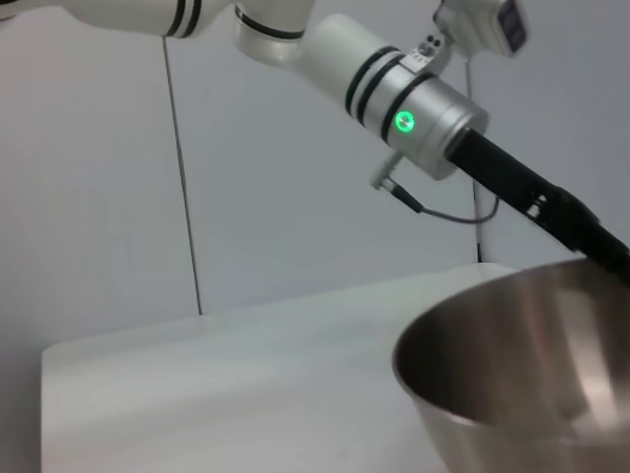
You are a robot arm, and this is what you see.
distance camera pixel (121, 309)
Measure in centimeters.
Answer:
Depth: 89.6 cm.
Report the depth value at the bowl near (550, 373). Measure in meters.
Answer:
0.495 m from the camera.
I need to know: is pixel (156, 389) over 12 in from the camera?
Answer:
Yes
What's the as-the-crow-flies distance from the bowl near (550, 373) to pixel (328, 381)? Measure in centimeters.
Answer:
About 22.1 cm apart.
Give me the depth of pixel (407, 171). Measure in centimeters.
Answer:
Depth: 101.0 cm.
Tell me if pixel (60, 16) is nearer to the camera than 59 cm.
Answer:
No
